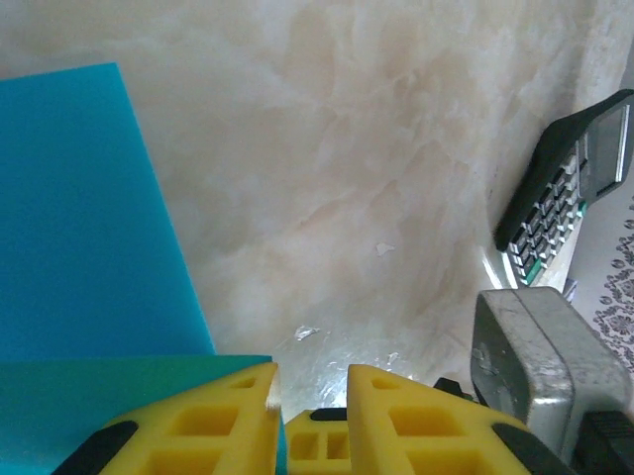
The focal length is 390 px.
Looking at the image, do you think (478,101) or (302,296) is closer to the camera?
(302,296)

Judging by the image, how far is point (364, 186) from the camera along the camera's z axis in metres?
0.152

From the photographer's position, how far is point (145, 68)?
85 mm

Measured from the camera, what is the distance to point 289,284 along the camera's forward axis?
0.451 ft

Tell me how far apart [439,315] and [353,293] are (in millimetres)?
100

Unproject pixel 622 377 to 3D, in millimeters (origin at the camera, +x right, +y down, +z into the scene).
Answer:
(71, 31, 88)

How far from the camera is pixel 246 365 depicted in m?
0.086

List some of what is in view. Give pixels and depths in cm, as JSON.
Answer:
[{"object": "calculator", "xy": [554, 188], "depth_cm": 27.2}]

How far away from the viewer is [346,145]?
0.138 m

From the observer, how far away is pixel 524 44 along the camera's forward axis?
0.221m

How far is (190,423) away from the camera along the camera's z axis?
0.236 feet

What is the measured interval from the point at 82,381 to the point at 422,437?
0.214 ft

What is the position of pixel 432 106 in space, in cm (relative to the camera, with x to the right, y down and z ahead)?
(5.3, -5.9, 17.0)

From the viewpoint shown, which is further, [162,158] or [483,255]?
[483,255]

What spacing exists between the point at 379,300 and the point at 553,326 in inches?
3.40

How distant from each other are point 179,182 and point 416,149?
4.36 inches

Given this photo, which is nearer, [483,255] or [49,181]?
[49,181]

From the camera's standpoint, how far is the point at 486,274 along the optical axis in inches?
11.22
